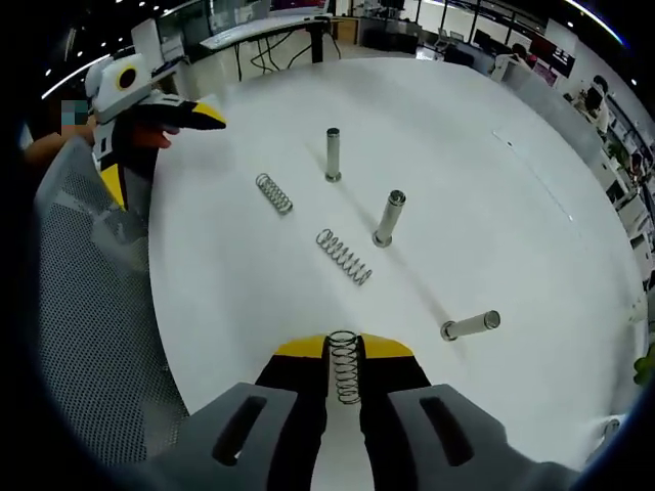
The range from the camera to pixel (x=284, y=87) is 35.6 centimeters.
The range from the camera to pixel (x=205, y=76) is 155.6 centimeters.
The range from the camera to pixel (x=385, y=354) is 8.5 centimeters.
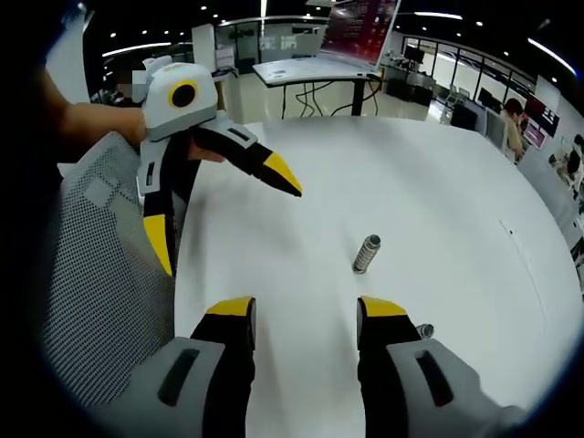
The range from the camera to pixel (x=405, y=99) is 373.3 centimeters.
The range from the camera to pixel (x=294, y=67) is 37.1 centimeters.
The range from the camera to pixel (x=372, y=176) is 31.3 centimeters.
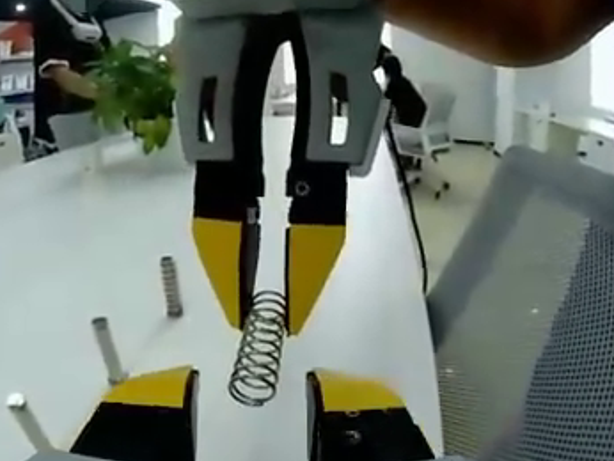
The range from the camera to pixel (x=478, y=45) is 25.6 centimeters.
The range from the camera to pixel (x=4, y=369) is 22.2 centimeters.
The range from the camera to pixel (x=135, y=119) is 72.5 centimeters.
